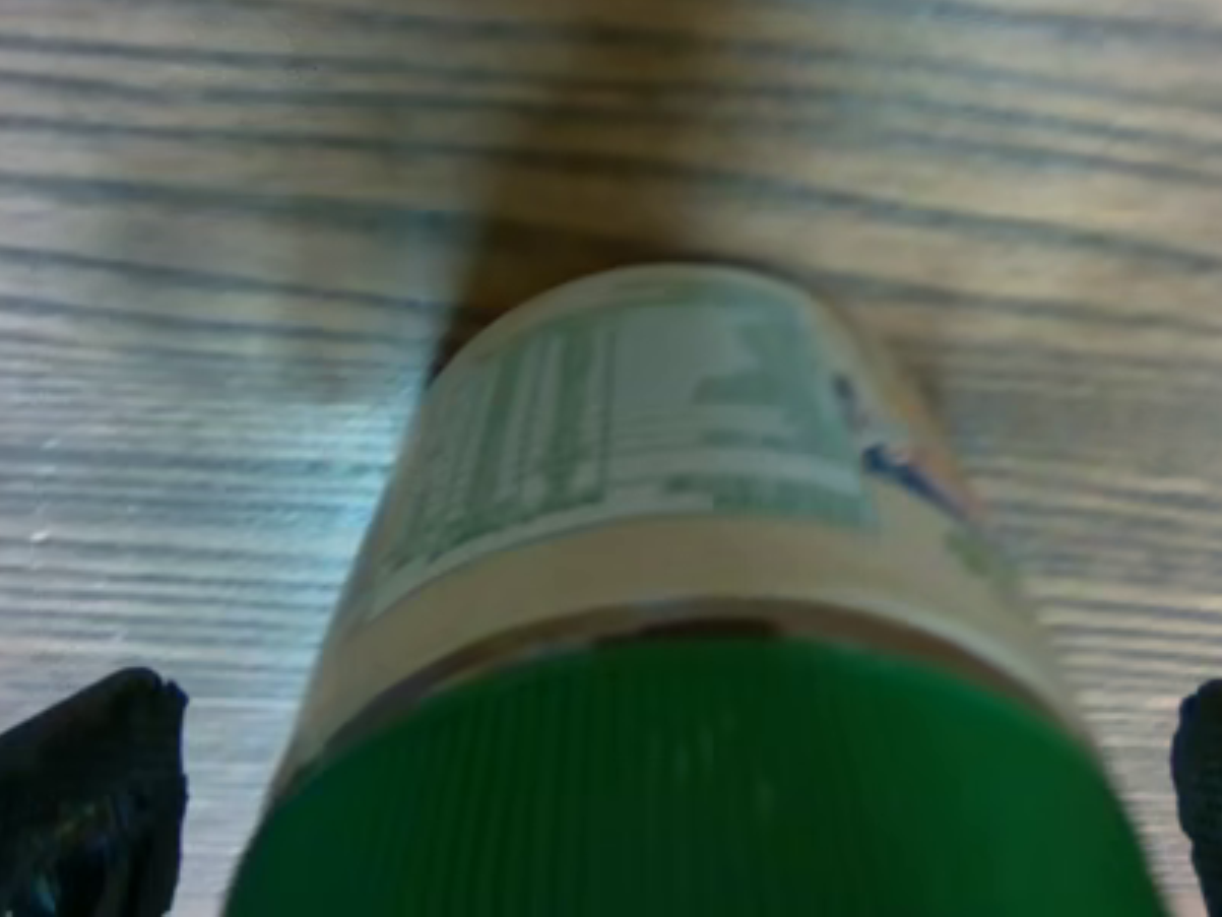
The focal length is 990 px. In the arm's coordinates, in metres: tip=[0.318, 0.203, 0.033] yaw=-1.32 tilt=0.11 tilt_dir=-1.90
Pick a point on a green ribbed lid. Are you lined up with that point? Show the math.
Green ribbed lid: at (717, 766)
Spot straight below the gripper: (677, 493)
Gap right in the image ≈ -0.003 m
Gap up in the image ≈ 0.037 m (as if seen from straight overhead; perspective puts the point's pixel below the landing spot)
Image right, in the arm's axes = (cos(yaw), sin(yaw)) = (cos(-1.32), sin(-1.32)) = (0.248, -0.969)
Image up, in the arm's axes = (-sin(yaw), cos(yaw)) = (0.969, 0.248)
Move = gap right · image right + gap up · image up = -0.003 · (0.248, -0.969) + 0.037 · (0.969, 0.248) = (0.035, 0.012) m
Target = tip + move = (0.318, 0.203) + (0.035, 0.012) = (0.353, 0.215) m
Distance to move = √(0.035² + 0.012²) = 0.037 m
Lined up (within 0.02 m)? 0.037 ≥ 0.02, so no
